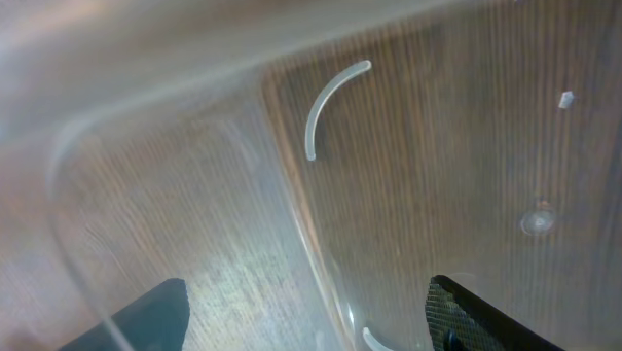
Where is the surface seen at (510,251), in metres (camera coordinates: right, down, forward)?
(0.081, 0.031, 0.134)

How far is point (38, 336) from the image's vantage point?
180 mm

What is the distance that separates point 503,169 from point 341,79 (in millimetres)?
67

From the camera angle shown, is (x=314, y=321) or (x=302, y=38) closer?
(x=302, y=38)

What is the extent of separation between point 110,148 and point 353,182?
95mm

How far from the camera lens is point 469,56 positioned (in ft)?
0.348

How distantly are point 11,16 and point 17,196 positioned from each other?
7.4 cm

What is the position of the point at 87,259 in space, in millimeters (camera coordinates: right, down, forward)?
(-104, 39, 154)

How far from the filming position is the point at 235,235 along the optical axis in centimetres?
14.2

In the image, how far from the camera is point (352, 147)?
12.2cm

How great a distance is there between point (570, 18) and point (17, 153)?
0.204 m

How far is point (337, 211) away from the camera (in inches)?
5.24

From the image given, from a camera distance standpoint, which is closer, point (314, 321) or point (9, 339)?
point (314, 321)

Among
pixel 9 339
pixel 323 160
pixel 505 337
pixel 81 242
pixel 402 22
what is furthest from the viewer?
pixel 9 339

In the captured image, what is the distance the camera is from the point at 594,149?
11.5 centimetres

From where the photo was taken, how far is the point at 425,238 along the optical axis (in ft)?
0.443

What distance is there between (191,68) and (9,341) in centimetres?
19.3

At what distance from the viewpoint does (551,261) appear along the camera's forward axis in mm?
135

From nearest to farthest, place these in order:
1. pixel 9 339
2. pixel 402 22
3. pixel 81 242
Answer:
pixel 402 22
pixel 81 242
pixel 9 339

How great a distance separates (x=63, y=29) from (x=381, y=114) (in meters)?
0.113

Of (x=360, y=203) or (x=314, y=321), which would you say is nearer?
(x=360, y=203)

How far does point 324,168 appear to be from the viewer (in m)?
0.126

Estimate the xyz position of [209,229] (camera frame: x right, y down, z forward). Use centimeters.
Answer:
(-4.3, 2.3, 14.1)
